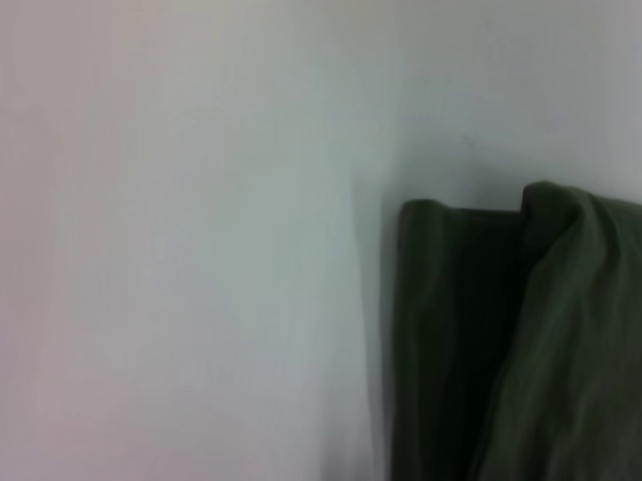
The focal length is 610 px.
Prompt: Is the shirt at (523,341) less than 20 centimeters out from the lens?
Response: yep

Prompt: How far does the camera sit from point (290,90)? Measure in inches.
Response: It's roughly 7.2 inches from the lens.

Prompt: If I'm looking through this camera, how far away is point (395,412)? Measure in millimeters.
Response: Close to 185 millimeters.

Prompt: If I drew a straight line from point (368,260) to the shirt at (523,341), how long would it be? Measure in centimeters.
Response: About 5.0 centimeters.

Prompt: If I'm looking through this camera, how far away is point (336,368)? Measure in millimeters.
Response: Depth: 180 millimeters.

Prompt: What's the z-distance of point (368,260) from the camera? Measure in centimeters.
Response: 18.9 centimeters or so.

